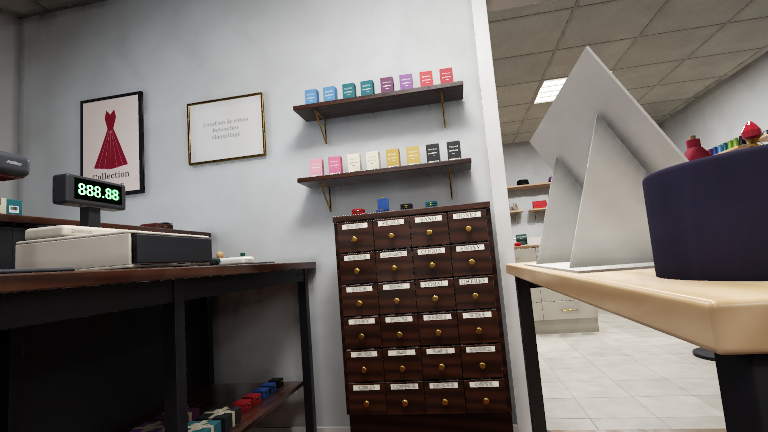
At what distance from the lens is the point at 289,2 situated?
225.1 centimetres

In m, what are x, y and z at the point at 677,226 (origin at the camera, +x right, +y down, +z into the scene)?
(0.217, 0.008, 0.310)

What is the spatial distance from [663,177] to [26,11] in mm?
3444

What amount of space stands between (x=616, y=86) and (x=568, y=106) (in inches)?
5.68

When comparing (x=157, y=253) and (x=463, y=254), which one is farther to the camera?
(x=463, y=254)

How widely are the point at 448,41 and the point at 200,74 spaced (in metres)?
1.351

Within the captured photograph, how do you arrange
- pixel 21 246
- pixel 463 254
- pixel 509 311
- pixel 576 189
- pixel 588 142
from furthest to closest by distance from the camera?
1. pixel 509 311
2. pixel 463 254
3. pixel 21 246
4. pixel 576 189
5. pixel 588 142

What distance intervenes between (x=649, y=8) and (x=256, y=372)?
3.553 metres

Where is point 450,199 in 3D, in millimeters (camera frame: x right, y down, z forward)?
(317, -79, 1998)

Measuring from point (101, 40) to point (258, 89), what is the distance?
1.063m

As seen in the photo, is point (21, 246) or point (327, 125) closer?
point (21, 246)

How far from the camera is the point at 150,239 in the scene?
102.7 cm

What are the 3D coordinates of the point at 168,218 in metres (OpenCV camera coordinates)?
(-1.161, 0.013, 2.262)

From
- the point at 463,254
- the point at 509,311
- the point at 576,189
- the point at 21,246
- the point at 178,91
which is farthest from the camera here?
the point at 178,91

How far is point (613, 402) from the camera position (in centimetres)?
221.2

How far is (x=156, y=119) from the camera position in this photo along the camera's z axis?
7.654 feet

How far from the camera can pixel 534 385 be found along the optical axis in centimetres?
104.7

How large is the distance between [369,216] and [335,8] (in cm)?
118.6

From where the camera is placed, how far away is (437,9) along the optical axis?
2098 millimetres

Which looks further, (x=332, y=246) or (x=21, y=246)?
(x=332, y=246)

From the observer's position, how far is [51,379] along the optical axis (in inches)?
53.05

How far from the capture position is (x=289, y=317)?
2.088 meters

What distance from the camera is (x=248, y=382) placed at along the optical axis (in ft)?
6.874
